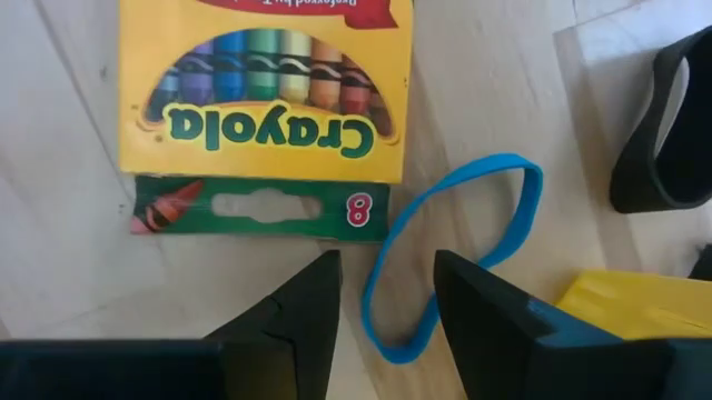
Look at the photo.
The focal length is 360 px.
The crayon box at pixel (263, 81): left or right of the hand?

Left

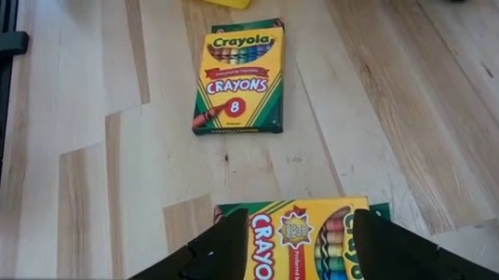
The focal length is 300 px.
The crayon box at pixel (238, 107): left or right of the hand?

Left

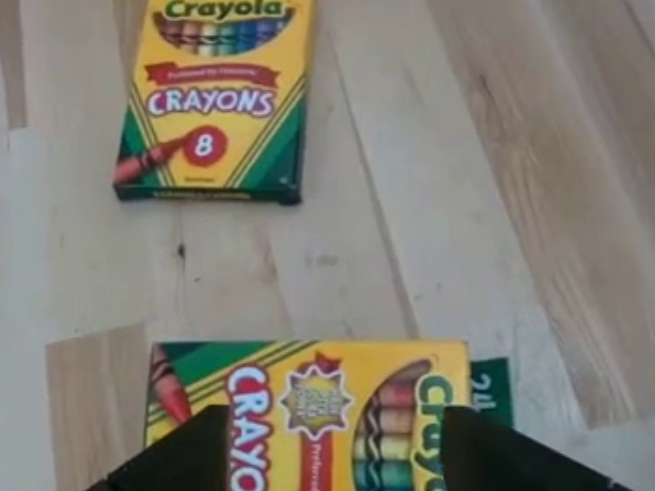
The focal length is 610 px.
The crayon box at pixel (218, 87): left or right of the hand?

Left

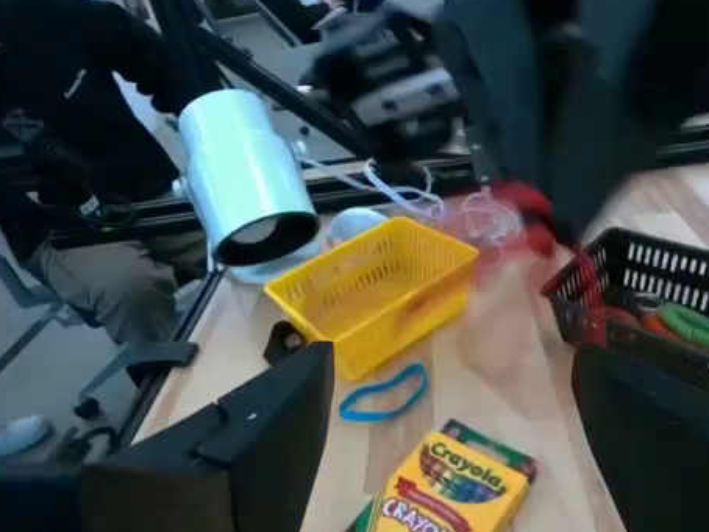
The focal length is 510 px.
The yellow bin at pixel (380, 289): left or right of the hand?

Left

